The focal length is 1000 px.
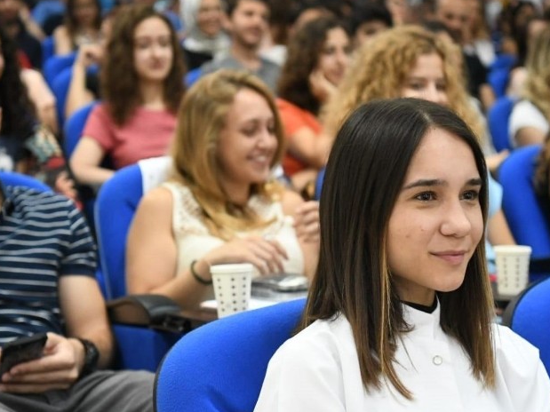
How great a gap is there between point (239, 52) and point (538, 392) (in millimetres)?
3649

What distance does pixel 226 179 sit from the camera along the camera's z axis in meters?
2.61

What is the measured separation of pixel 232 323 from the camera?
1377 mm

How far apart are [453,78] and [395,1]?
561cm

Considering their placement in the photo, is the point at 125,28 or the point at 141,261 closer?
the point at 141,261

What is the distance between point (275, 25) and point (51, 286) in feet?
13.4

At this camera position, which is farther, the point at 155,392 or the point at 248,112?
the point at 248,112

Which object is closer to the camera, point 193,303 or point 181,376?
point 181,376

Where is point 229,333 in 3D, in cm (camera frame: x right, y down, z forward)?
(-6, 17, 136)

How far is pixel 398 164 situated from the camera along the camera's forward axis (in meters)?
1.28

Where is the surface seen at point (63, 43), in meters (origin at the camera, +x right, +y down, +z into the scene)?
(-1.29, -0.99, 6.18)

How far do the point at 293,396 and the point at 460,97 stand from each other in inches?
75.4

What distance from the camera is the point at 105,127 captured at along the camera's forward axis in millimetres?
3810

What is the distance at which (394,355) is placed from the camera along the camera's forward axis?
1.29 metres

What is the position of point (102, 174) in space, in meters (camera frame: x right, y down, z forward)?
(-0.62, -0.11, 3.61)

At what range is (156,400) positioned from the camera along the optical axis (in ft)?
4.23

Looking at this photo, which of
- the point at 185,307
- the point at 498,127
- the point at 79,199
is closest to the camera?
the point at 185,307

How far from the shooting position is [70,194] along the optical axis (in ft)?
10.9

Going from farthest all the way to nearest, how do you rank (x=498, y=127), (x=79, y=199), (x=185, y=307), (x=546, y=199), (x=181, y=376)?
(x=498, y=127), (x=79, y=199), (x=546, y=199), (x=185, y=307), (x=181, y=376)

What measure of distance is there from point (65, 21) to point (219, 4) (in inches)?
42.2

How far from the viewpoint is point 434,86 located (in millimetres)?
2967

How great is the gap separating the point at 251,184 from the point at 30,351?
98 centimetres

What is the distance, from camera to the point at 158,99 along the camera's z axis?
3.98 meters
